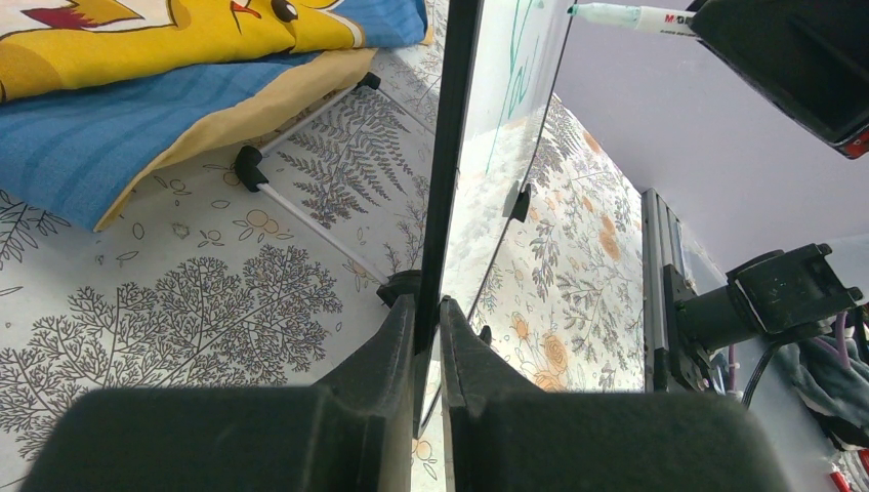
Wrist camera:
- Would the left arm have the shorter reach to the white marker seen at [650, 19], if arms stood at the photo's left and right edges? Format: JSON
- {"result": "no"}
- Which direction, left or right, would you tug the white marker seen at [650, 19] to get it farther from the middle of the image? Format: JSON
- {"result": "right"}
